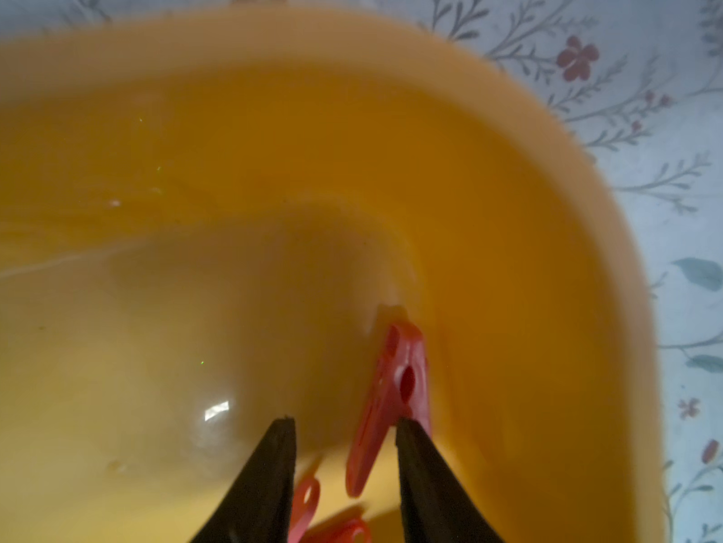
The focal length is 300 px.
Q: distance between the point at (658, 215) and the red pin at (403, 371)? Reply in plain English. Answer: It comes to 0.112 m.
distance camera the red pin at (403, 371)
Reply in plain English. Answer: 0.101 m or so.
Estimate, in the real 3D scene, the distance from the point at (345, 329) to the point at (453, 479). Reply in plain English. Answer: Somewhere around 0.049 m.
Is the point at (345, 329) more than 0.049 m from where the picture was taken? Answer: yes
Say whether the point at (372, 379) is located less than 0.05 m from the camera that shot this. Answer: no
Which is more close to camera, the point at (453, 479) or the point at (334, 343)? Reply in plain English. Answer: The point at (453, 479).
